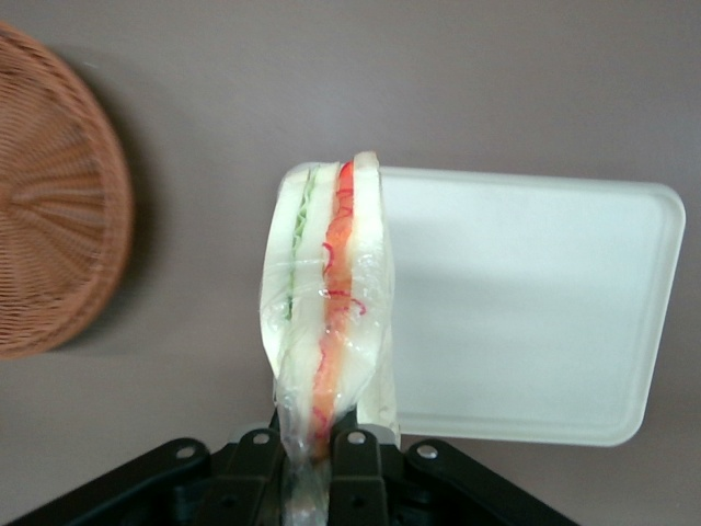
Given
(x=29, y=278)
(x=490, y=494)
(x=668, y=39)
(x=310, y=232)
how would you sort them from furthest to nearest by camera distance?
(x=29, y=278), (x=668, y=39), (x=310, y=232), (x=490, y=494)

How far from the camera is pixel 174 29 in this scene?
377 mm

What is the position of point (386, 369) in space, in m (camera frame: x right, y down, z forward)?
(0.014, 0.043, 0.180)

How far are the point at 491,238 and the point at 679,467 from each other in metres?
0.321

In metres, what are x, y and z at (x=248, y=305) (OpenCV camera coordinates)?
(-0.105, 0.036, 0.424)

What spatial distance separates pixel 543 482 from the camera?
45.3cm

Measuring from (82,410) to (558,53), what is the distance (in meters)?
0.586

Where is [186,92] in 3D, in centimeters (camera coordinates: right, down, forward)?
(-15.3, -16.1, 38.7)

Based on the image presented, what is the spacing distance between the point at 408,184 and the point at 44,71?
1.012 ft

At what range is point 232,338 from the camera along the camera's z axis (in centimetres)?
43.1

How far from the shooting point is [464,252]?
0.407 m

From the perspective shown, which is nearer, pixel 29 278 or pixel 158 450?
pixel 158 450

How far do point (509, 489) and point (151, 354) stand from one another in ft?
1.380

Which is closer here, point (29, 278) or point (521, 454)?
point (29, 278)

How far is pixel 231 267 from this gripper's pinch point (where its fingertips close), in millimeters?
281

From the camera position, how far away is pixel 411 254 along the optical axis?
0.409m

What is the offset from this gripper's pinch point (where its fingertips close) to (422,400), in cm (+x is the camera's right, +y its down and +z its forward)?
(8.3, 8.3, 27.4)

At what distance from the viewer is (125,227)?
1.165 feet

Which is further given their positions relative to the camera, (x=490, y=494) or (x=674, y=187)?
(x=674, y=187)

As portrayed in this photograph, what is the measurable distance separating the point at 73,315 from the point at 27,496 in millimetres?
262

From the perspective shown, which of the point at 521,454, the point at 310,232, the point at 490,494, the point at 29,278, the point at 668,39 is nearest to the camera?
the point at 490,494

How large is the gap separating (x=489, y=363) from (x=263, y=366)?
22.9 cm

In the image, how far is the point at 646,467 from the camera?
0.447 metres

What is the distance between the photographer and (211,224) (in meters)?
0.409

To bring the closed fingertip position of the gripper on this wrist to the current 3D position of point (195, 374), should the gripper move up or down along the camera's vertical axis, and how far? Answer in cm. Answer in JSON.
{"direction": "down", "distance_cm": 5.7}

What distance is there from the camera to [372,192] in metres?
0.178

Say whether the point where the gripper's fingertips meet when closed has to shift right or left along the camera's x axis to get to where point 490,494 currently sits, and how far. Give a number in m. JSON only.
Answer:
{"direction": "right", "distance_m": 0.042}
